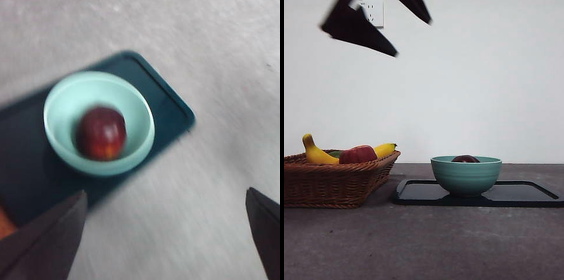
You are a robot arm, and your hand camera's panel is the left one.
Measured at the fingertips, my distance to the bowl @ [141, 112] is 25.1 cm.
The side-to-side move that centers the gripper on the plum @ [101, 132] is 7.5 cm left.
